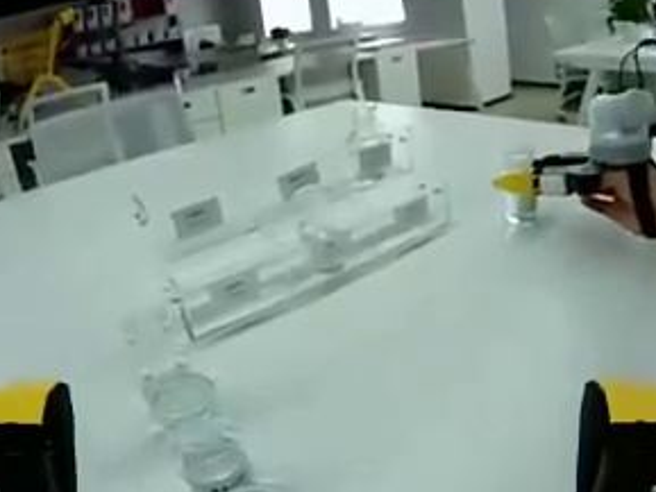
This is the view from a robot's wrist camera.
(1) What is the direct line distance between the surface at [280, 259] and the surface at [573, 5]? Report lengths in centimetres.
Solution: That's roughly 516 centimetres.
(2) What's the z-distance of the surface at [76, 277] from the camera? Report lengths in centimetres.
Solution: Close to 59 centimetres.
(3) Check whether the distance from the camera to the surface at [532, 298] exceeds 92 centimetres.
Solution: nope
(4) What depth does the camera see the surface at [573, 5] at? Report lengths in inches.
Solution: Roughly 163 inches from the viewpoint.
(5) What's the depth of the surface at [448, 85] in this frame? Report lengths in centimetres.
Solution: 438 centimetres, roughly.
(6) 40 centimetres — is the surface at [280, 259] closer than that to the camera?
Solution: nope
